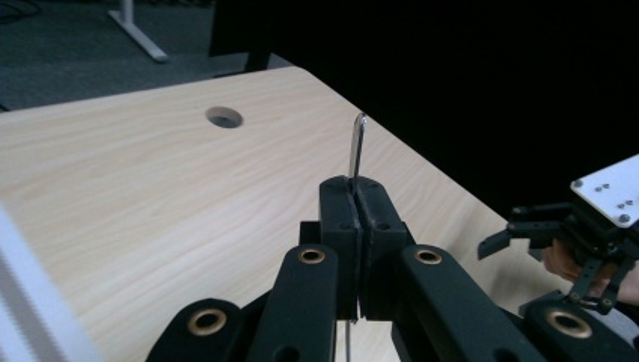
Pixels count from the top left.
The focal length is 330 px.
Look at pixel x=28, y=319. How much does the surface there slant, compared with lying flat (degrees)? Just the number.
1
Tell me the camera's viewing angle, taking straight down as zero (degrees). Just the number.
51
